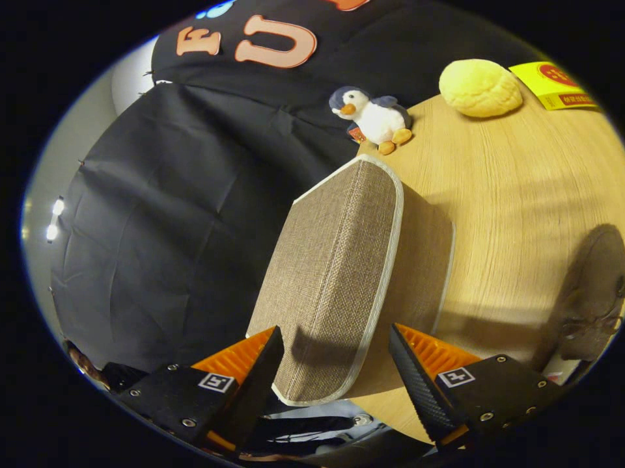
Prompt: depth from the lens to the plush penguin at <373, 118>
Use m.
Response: 0.422

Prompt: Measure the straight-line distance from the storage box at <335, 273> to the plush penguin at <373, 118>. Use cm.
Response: 45.9

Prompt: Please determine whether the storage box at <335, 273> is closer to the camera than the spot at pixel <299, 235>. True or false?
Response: True.

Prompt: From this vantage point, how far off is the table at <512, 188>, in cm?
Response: 17.8

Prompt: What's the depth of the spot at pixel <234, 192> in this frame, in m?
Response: 0.857

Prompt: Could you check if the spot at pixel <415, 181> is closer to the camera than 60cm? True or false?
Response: True.

